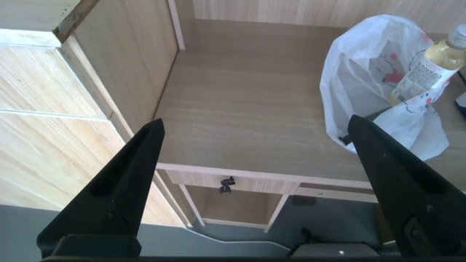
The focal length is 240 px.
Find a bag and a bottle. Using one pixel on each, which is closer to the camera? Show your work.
Bag: pixel (374, 53), depth ~ 59.0 cm
Bottle: pixel (442, 61), depth ~ 42.7 cm
Depths: 42.7 < 59.0
Closer to the camera: bottle
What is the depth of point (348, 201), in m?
1.145
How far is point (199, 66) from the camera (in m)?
0.594
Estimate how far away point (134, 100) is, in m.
0.423
